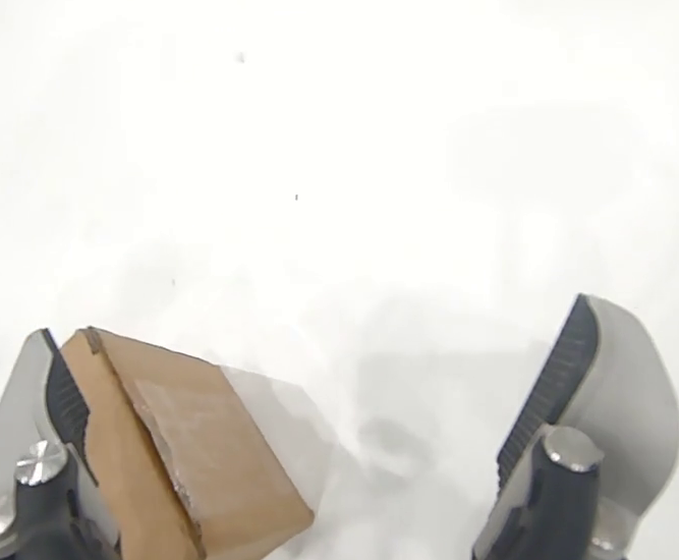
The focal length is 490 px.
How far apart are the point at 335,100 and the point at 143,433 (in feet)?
0.619

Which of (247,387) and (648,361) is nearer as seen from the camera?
(648,361)

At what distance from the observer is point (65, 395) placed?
0.093m

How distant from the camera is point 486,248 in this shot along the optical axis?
20.6 cm

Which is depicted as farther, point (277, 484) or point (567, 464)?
point (277, 484)

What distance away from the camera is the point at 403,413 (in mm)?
193

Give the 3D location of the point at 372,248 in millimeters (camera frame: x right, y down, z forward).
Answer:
(16, -13, 221)

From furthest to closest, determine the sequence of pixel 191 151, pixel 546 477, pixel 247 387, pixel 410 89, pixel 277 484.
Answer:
pixel 191 151, pixel 410 89, pixel 247 387, pixel 277 484, pixel 546 477

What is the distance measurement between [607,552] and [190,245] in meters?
0.218

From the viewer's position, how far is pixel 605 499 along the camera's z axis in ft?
0.267

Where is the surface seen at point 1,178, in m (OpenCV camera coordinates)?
(-0.238, -0.074, 0.326)

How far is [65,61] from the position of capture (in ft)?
1.133

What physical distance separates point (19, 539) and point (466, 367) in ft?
0.523

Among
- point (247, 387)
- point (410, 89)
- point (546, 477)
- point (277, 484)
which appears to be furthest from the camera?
point (410, 89)

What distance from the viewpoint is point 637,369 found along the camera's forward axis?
0.086 metres

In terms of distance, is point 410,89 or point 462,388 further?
point 410,89

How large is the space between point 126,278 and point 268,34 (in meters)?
0.162

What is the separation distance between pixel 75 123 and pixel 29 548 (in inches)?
12.63

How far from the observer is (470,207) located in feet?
0.701

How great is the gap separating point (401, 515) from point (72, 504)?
0.136 m

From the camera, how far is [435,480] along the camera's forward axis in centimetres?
18.1

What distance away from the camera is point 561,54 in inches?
8.86

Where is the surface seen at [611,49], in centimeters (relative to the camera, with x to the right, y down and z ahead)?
(11.5, -9.6, 21.9)
